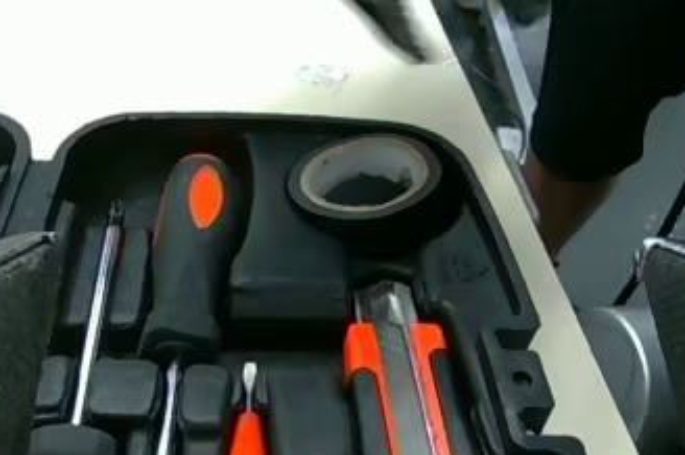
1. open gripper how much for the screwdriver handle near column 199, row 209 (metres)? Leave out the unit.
0.024
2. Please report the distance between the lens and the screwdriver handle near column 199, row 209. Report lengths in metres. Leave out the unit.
0.261
